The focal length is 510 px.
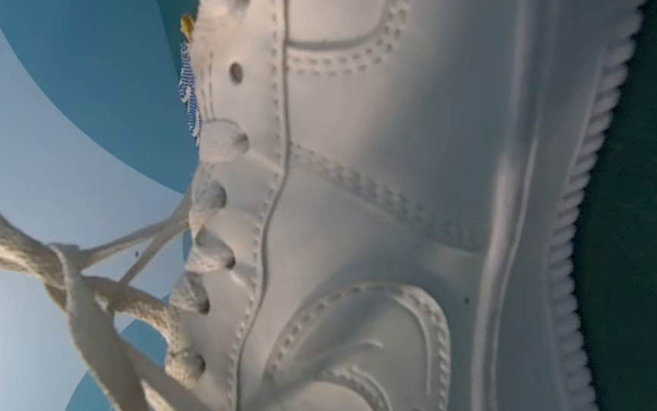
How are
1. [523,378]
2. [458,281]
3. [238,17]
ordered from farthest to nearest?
1. [523,378]
2. [458,281]
3. [238,17]

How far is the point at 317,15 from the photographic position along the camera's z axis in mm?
81

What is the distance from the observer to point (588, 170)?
0.12 meters

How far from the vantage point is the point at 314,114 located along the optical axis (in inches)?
3.47

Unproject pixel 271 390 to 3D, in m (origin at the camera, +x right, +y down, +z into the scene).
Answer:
(-0.012, 0.035, 0.104)

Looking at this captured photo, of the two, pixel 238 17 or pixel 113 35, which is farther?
pixel 113 35

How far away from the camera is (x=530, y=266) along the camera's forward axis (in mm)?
118

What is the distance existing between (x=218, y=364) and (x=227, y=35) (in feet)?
0.21

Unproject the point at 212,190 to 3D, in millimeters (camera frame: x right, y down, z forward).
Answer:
(-24, -3, 100)

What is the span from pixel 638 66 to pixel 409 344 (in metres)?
0.06

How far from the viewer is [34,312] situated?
2.261 ft

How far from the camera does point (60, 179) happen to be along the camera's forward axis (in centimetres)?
65.9

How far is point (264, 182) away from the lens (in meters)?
0.09

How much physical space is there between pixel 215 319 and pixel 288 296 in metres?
0.02

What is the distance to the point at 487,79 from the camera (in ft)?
0.29

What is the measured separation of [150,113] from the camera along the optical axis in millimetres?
679

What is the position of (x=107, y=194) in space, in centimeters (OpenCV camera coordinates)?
(-32.2, -1.6, 69.3)

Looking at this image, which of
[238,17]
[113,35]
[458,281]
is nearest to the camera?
[238,17]

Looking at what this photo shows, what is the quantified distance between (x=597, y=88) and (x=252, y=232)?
2.61 inches

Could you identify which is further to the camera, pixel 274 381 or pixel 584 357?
pixel 584 357

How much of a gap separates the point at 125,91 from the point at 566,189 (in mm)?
648

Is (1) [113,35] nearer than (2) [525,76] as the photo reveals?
No

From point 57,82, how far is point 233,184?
2.107 feet
